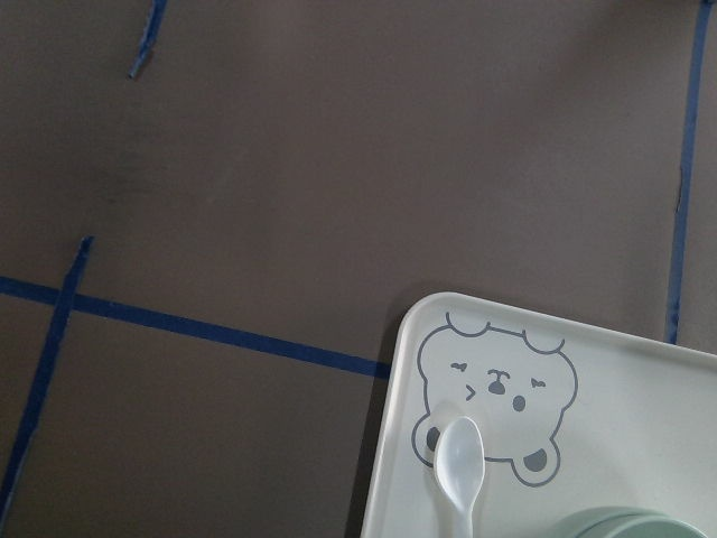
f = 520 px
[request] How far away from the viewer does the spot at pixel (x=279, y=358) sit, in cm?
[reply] Maybe 33.0 cm.
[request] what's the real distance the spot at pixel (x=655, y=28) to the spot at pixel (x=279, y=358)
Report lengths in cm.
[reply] 38.8 cm
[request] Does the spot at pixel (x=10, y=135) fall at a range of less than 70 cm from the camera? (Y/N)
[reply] Y
